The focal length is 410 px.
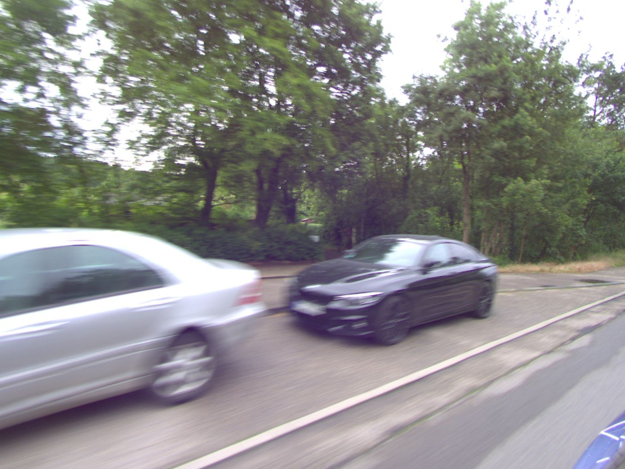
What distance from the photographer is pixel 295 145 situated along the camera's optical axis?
50.3ft

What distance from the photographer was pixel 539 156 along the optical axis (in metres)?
17.5

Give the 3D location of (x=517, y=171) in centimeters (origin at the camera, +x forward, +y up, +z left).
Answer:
(1723, 249, -833)

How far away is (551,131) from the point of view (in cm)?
1633

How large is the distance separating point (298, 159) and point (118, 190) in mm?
7152

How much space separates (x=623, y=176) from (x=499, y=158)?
943 cm

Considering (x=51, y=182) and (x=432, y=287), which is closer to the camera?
(x=432, y=287)

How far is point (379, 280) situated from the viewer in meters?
5.51

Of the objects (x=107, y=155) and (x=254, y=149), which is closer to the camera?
(x=254, y=149)

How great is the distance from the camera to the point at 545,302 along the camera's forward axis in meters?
9.22

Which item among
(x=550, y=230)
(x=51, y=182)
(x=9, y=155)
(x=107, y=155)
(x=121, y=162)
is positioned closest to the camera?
(x=9, y=155)

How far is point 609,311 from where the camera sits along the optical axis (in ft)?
27.9

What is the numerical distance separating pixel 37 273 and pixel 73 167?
12.9 m

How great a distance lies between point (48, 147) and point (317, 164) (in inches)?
353

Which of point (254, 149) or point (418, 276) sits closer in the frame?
point (418, 276)

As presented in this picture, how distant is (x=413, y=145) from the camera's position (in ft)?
74.2

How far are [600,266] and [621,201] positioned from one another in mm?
5719

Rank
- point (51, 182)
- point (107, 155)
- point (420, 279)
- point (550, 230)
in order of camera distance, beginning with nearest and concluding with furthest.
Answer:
point (420, 279) < point (51, 182) < point (107, 155) < point (550, 230)

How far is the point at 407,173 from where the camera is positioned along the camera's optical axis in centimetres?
2346

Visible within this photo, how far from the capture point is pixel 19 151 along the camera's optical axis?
12.2 meters

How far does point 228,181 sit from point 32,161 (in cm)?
842

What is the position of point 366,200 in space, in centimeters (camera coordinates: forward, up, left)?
(2906, 232, -379)

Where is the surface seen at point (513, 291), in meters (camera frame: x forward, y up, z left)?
(10.65, -1.37, -5.04)
